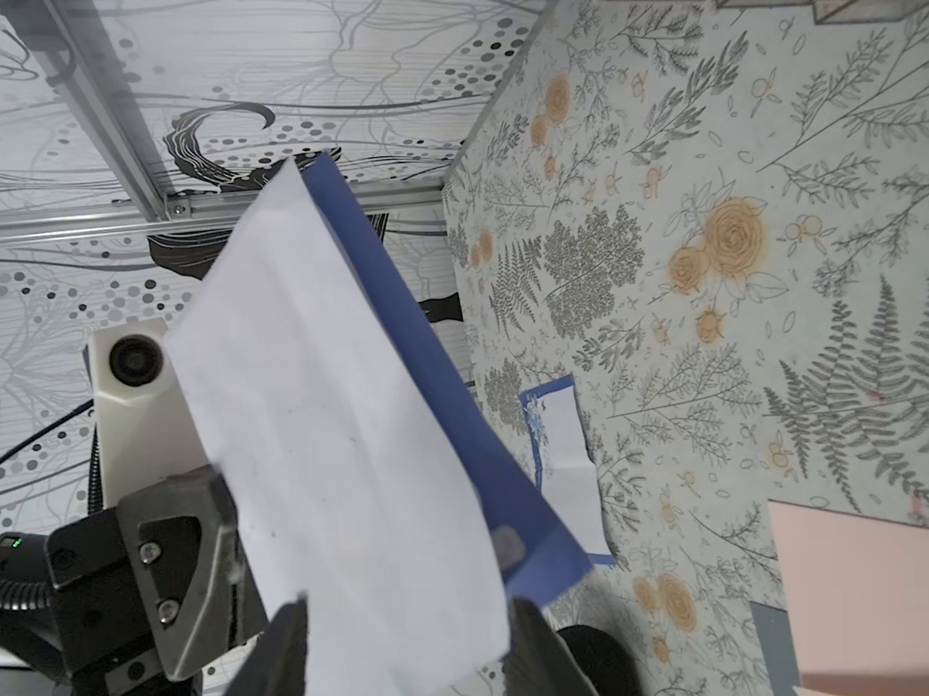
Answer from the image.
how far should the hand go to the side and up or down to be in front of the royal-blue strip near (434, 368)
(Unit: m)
0.006 right / 0.029 up

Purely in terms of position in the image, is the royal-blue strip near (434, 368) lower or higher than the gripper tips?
higher

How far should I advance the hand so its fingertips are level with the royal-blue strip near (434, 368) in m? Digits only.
0.040

